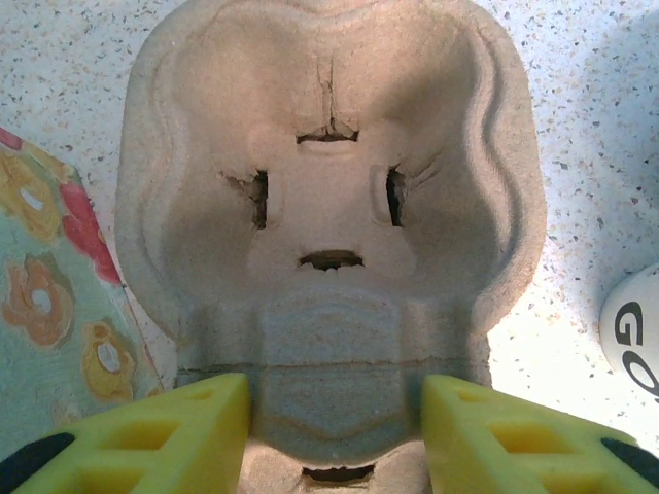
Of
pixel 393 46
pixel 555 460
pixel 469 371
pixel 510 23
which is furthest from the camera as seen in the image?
pixel 510 23

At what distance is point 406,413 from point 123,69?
221mm

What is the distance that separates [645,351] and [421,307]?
0.118 m

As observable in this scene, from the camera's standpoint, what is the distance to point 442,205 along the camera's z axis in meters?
0.113

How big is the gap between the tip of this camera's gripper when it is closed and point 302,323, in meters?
0.018

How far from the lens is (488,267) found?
94 mm

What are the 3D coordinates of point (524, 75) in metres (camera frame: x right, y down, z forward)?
(0.049, -0.043, 0.099)

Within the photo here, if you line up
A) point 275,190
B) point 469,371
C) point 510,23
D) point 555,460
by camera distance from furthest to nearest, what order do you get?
point 510,23
point 275,190
point 469,371
point 555,460

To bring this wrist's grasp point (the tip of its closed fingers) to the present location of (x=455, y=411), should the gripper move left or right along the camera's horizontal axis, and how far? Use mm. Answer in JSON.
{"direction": "right", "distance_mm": 21}

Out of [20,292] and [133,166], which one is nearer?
[133,166]

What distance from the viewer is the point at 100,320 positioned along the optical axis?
0.168 m

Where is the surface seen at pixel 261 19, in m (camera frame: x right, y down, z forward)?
(-0.019, -0.063, 0.110)

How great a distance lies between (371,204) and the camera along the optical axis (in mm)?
138

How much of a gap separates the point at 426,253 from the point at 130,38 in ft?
0.659

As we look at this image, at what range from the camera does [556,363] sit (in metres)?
0.182

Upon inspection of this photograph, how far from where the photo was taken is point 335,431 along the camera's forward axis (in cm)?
8.6

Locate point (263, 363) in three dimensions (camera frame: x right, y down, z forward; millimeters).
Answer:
(-15, 26, 90)

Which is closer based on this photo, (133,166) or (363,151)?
(133,166)

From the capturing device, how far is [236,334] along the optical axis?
0.304 ft

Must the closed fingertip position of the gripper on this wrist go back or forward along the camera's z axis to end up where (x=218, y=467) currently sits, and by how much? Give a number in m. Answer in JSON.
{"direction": "back", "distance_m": 0.021}

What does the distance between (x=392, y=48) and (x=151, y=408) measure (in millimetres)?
109

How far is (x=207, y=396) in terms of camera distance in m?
0.077

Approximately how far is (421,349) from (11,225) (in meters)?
0.144

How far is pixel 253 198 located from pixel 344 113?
42 mm

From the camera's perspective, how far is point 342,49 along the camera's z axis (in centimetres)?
11.5

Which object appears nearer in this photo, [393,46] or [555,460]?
[555,460]

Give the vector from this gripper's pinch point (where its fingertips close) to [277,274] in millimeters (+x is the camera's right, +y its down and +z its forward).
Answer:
(-18, -25, 36)
